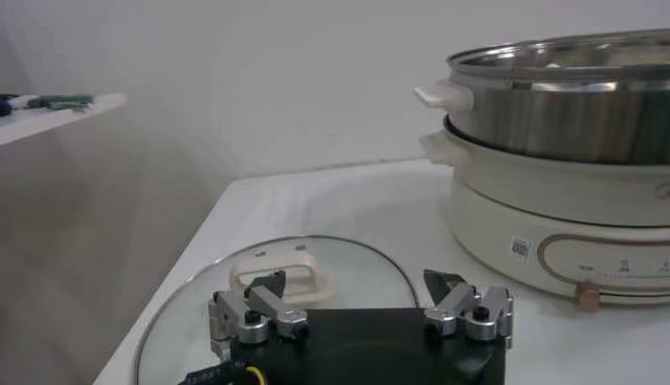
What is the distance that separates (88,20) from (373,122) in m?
0.55

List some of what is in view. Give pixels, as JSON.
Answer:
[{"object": "glass lid", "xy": [305, 282]}]

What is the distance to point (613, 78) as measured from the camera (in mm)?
242

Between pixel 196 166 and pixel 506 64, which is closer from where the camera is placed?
pixel 506 64

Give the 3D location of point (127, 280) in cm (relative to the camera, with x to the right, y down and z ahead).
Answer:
(-51.9, 20.6, 85.5)

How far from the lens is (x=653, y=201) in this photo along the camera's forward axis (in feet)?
0.86

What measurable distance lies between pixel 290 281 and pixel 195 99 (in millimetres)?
483

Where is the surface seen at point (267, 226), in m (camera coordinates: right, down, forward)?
(-0.106, 0.044, 0.542)

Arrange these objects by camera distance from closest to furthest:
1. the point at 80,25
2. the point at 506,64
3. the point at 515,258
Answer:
the point at 515,258
the point at 506,64
the point at 80,25

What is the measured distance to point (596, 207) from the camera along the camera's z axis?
10.92 inches

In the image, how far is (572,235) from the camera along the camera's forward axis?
29.4 cm

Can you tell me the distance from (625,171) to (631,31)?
29.0 cm

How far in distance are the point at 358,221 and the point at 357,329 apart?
36.9 centimetres

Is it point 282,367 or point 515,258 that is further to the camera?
point 515,258

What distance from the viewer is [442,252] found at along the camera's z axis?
0.43m

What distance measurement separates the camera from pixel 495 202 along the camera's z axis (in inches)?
13.34

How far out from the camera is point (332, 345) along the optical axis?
14.4cm

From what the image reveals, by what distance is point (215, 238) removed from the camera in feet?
1.73
